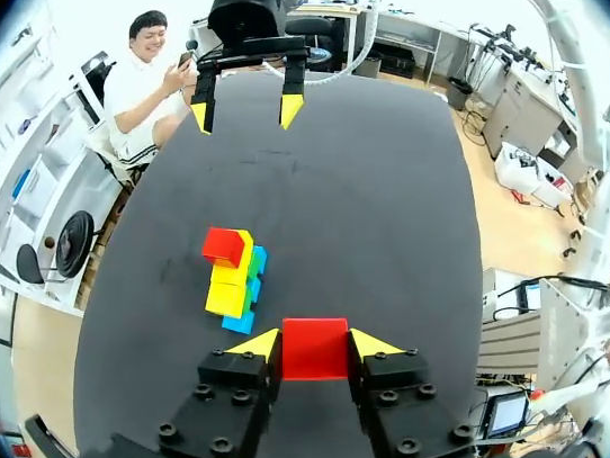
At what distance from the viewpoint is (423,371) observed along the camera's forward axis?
6.1 cm

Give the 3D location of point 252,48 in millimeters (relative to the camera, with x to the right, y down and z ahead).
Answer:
(-62, -207, 209)

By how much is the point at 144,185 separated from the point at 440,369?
2.058ft

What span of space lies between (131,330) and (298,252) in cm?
30.7

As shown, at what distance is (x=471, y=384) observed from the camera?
220 millimetres

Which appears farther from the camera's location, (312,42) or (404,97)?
(312,42)

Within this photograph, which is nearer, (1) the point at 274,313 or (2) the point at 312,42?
(1) the point at 274,313

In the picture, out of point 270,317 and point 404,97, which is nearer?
point 270,317

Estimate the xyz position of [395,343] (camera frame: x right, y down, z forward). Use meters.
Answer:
(0.117, 0.148, 0.265)

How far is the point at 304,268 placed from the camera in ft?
1.057

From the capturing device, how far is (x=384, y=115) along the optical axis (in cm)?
47.7

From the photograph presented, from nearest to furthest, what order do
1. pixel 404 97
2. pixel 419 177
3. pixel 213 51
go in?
1. pixel 213 51
2. pixel 419 177
3. pixel 404 97

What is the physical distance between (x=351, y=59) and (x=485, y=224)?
186.5 centimetres

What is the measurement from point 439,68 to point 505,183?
68.32 inches

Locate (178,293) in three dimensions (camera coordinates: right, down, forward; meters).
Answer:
(-0.191, 0.094, 0.311)

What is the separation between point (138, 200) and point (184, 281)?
227mm

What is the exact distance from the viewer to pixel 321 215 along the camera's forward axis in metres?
0.360

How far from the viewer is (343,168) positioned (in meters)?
0.403

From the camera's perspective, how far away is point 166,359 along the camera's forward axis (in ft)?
0.861

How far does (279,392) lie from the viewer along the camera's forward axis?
24.4cm

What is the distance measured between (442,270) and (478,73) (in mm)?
2571

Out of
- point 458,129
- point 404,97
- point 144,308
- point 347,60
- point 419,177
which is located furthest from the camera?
point 347,60

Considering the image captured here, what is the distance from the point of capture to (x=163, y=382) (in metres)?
0.245
